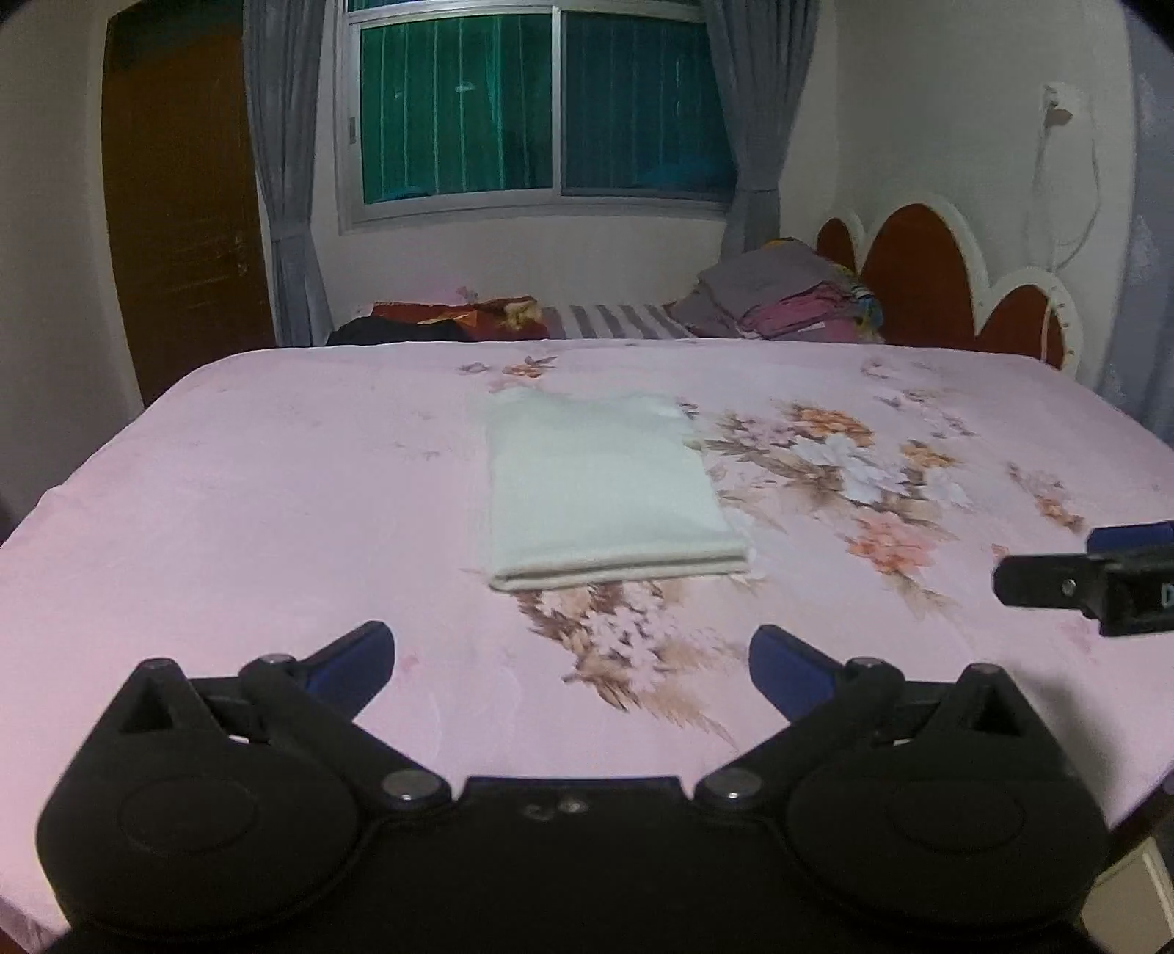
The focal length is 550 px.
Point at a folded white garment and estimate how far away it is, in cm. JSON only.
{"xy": [602, 487], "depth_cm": 41.0}
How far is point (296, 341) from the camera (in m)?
1.838
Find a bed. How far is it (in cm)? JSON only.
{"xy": [257, 514], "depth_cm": 40.3}
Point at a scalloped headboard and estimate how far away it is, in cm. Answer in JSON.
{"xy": [946, 271], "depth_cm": 126.9}
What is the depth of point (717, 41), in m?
1.498
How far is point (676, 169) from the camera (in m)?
1.902
